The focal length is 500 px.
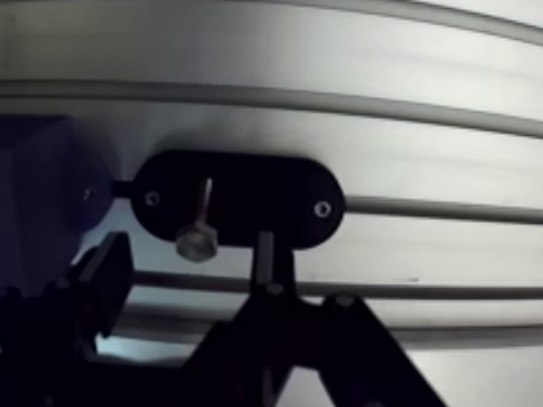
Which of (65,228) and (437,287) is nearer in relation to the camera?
(65,228)

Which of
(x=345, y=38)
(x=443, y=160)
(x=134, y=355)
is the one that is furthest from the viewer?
(x=134, y=355)

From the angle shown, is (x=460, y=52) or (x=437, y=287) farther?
(x=437, y=287)

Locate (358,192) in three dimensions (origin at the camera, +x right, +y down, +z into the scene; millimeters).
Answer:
(43, -6, 247)

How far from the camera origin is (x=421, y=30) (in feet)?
0.723

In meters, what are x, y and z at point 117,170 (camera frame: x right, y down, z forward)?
(-0.077, -0.016, 0.240)

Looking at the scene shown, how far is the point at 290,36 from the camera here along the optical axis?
0.725 ft

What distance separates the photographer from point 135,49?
22.0cm

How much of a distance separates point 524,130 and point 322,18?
0.411 feet

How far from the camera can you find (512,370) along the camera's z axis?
276mm

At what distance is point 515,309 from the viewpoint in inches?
10.84

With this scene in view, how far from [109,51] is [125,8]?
0.022 m

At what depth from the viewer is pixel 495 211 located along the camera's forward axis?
258 mm

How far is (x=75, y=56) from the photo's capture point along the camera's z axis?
0.220 metres

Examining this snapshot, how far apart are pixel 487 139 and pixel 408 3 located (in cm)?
8.0

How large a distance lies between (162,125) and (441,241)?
15.7 centimetres

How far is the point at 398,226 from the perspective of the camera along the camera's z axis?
254 millimetres

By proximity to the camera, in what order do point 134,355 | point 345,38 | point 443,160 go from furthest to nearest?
point 134,355, point 443,160, point 345,38

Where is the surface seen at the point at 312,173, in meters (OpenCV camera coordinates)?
(0.019, -0.014, 0.232)

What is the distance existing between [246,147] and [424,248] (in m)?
0.109

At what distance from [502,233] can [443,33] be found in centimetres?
11.6

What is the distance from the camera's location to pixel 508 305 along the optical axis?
0.274 metres

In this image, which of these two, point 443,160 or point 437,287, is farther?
point 437,287
